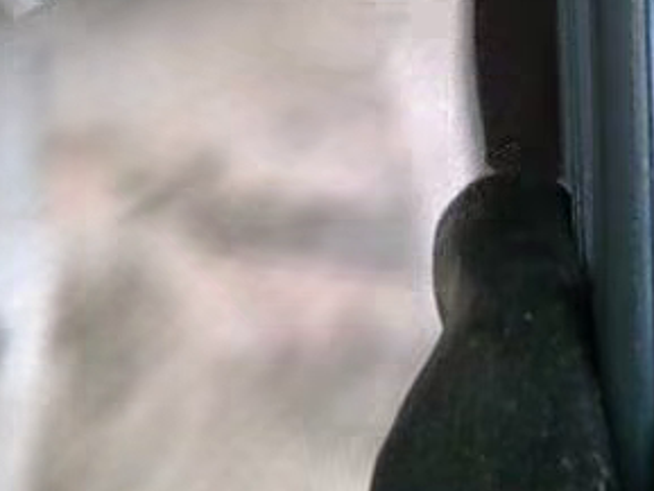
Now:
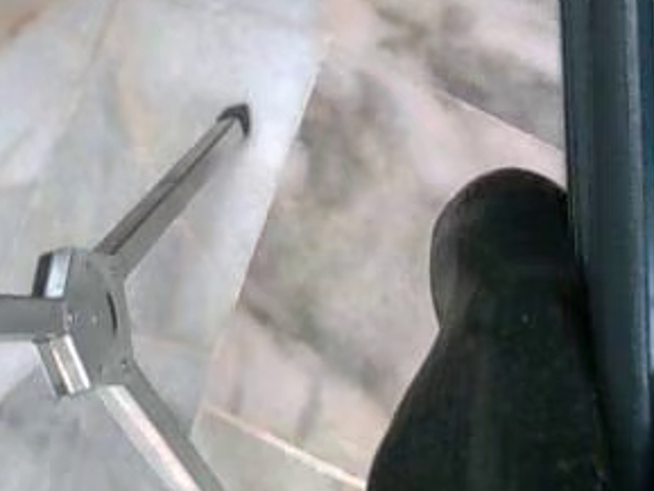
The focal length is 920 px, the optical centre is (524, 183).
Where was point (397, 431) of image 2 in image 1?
on the gripper
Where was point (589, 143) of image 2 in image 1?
moved
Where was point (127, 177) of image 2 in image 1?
out of view
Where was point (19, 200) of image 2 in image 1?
out of view
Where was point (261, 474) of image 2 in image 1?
out of view
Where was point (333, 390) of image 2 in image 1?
out of view
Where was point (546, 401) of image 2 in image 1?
on the gripper
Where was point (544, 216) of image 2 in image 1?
on the gripper
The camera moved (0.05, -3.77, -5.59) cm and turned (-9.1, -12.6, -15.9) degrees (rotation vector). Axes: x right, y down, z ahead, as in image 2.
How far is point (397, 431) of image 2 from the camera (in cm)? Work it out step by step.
Match in image 1: it moves with the camera, so can't triangulate
Depth by eye ≈ 6.5 cm
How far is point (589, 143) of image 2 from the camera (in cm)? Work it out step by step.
Match in image 1: it moved, so can't triangulate
Depth by eye ≈ 7.0 cm
